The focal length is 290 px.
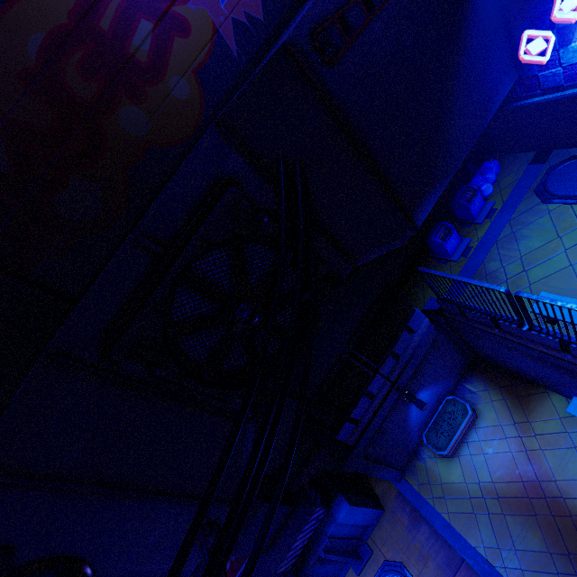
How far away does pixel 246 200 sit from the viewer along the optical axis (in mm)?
6539

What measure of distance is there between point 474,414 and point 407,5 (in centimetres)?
1284

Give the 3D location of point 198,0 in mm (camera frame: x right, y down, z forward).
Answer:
(-1925, -6182, 6191)

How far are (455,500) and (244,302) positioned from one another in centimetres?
1109

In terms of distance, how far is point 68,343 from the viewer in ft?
19.2

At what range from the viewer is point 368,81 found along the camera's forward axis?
5.98 m

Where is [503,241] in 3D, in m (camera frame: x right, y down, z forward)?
(7.42, -1.63, 9.95)

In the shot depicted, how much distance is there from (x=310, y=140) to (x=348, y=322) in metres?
6.88

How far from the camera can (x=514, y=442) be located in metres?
10.3

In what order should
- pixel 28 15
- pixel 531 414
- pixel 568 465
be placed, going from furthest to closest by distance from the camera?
pixel 531 414 → pixel 568 465 → pixel 28 15

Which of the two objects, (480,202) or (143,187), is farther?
(480,202)

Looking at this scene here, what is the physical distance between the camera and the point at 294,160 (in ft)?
21.8

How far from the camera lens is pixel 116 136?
20.1 ft

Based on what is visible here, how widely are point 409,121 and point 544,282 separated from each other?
624 cm

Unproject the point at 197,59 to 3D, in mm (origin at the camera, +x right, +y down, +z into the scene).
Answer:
(-2030, -5142, 6465)

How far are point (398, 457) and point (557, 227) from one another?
9.95 metres

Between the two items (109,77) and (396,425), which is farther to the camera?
(396,425)

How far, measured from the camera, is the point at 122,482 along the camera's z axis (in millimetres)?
5801

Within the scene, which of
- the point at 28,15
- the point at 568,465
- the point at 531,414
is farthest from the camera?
the point at 531,414

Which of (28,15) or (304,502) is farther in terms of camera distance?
(304,502)

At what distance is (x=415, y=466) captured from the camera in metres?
12.0

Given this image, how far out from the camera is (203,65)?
21.5 feet

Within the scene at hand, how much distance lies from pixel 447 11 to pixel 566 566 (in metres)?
15.0
